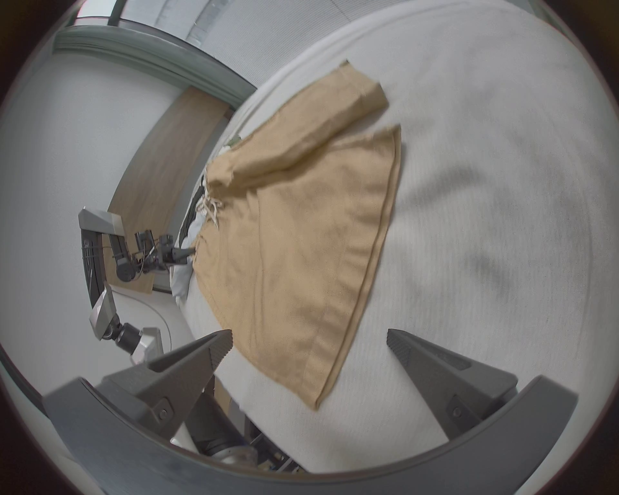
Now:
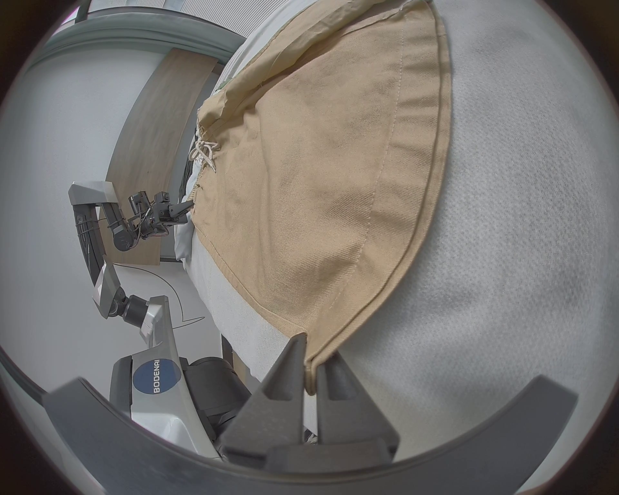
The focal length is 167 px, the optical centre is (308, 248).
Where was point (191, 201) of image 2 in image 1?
[194, 249]
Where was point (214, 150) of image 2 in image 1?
[218, 208]
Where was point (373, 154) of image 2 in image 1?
[324, 280]
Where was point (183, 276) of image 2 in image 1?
[173, 308]
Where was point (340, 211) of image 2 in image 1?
[303, 312]
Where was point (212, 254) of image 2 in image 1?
[212, 305]
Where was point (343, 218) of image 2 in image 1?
[304, 316]
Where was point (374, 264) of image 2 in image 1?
[319, 345]
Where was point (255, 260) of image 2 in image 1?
[250, 323]
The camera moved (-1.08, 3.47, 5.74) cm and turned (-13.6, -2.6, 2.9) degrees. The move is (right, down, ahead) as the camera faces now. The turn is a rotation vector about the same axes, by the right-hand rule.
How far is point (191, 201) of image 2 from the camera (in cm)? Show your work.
Match in image 1: (194, 249)
Lens distortion: too large to triangulate
Depth ≈ 33.8 cm
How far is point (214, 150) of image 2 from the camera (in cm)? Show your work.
Match in image 1: (218, 208)
Lens distortion: too large to triangulate
Depth ≈ 29.3 cm
